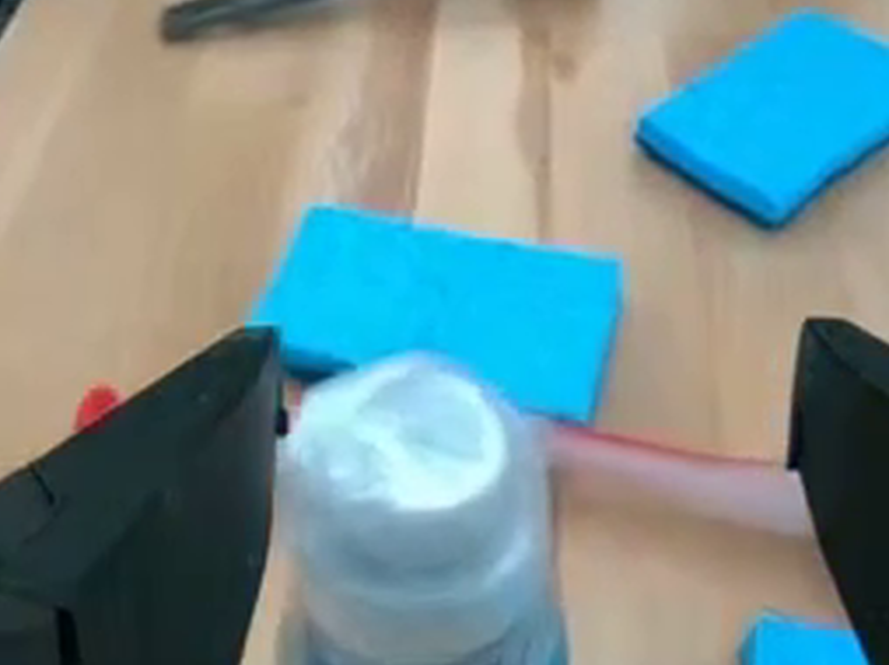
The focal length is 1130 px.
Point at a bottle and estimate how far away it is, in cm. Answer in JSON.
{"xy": [425, 638], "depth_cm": 12.1}
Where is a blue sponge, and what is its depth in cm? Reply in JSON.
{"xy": [386, 288], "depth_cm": 34.4}
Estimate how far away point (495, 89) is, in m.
0.44
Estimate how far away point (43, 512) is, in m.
0.07
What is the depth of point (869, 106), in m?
0.40
